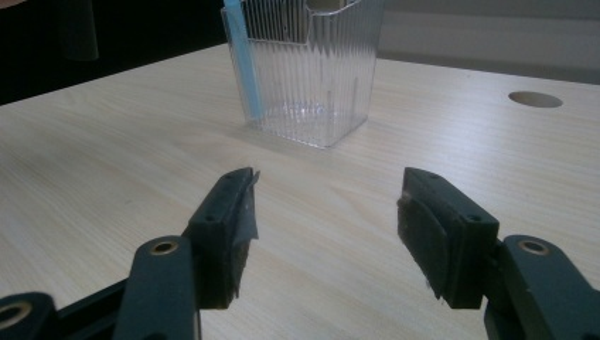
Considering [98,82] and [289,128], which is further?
[98,82]

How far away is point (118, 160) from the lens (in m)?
0.258

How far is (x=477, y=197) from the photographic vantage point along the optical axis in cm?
19.4

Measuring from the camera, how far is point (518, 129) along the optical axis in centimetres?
25.7

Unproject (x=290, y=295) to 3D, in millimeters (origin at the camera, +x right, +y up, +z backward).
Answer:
(-4, -61, -150)

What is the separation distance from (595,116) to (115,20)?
28.58 inches

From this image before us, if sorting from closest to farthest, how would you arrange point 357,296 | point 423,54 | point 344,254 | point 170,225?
point 357,296
point 344,254
point 170,225
point 423,54

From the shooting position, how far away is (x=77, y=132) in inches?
11.93

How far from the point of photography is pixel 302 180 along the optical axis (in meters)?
0.220

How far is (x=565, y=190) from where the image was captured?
19.4 centimetres

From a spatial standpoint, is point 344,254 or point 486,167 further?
point 486,167

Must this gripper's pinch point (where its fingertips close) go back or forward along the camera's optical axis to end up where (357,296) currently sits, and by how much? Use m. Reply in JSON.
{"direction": "forward", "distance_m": 0.034}

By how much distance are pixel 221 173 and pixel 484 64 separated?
1.290 m

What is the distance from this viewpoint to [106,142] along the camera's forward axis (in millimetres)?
284

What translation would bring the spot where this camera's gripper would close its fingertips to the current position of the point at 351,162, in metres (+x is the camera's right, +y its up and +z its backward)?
(0.031, 0.012, -0.122)

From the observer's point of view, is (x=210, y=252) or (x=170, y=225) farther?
(x=170, y=225)

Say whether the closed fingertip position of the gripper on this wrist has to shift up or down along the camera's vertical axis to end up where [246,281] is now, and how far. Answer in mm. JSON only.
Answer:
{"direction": "down", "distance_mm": 51}

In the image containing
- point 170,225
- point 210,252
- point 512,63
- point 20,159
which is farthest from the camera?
point 512,63

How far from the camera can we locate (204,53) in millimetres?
512

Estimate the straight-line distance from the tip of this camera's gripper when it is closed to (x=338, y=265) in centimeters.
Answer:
6.7

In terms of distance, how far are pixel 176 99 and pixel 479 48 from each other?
122.0cm

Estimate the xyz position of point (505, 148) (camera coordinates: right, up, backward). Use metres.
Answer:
(0.160, 0.017, -0.237)

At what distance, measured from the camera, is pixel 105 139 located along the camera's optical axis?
28.9 cm

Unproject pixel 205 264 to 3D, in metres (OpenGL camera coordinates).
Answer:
(-0.021, -0.021, -0.069)

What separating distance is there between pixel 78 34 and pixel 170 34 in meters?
0.497

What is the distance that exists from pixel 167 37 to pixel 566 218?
2.408 feet

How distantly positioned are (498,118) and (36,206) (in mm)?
377
